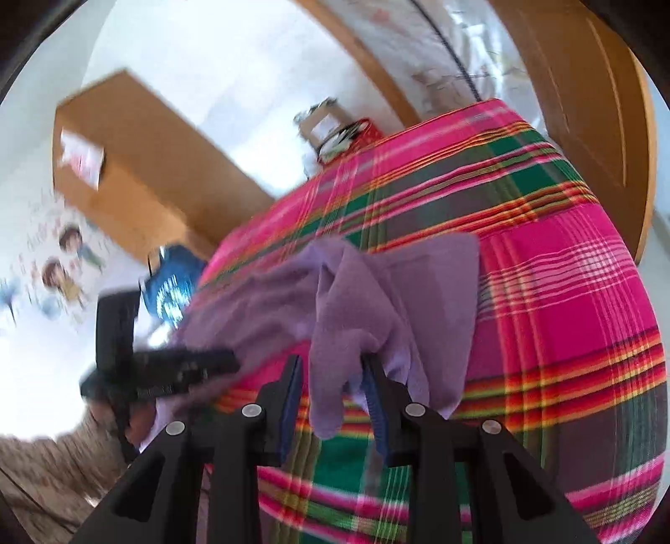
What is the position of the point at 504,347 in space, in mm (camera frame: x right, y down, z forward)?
(88, 27, 109)

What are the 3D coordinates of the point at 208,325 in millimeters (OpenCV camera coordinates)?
(-188, 46, 359)

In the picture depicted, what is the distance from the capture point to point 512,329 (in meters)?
0.110

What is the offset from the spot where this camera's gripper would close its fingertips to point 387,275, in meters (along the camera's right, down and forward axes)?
(0.038, -0.050, 0.054)

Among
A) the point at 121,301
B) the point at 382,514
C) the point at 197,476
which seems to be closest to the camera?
the point at 197,476

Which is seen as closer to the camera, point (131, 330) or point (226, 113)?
point (131, 330)

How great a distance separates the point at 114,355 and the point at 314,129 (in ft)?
3.902

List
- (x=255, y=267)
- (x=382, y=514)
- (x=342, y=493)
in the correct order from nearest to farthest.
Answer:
(x=382, y=514), (x=342, y=493), (x=255, y=267)

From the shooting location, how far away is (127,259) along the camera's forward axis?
1423 mm

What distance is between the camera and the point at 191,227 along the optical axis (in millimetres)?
1092

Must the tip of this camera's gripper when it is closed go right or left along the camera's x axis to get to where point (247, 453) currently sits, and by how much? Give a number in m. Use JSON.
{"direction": "left", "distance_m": 0.025}

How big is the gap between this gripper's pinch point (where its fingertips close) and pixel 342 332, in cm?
1.8

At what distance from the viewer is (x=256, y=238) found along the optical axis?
0.477 meters

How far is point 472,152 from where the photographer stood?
8.30 inches

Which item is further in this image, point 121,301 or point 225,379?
point 225,379

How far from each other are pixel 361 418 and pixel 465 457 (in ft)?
0.283

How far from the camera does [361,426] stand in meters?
0.139

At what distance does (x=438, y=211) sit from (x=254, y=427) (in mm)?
205

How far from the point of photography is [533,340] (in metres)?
0.099

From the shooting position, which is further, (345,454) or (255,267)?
(255,267)

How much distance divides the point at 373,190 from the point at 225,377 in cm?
27.2

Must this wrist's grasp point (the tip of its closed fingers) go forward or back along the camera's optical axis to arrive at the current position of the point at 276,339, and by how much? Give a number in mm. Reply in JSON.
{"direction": "forward", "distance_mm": 107}

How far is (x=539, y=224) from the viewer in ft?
0.407

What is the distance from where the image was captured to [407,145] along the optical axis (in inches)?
12.22

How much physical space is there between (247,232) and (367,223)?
38.6 cm

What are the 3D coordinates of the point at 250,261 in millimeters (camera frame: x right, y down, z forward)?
(-139, -57, 423)

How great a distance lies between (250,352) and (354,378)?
15.9 cm
